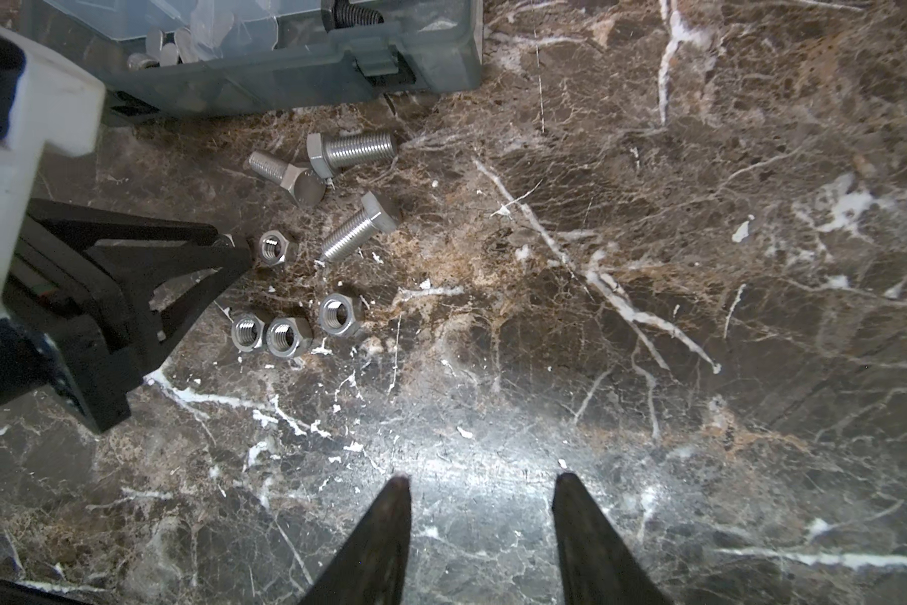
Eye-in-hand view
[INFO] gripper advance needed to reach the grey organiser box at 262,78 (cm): 16.2
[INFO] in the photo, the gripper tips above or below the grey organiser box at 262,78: below
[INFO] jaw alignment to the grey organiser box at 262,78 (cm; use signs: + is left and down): [12.7, -10.7]
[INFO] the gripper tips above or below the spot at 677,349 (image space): below
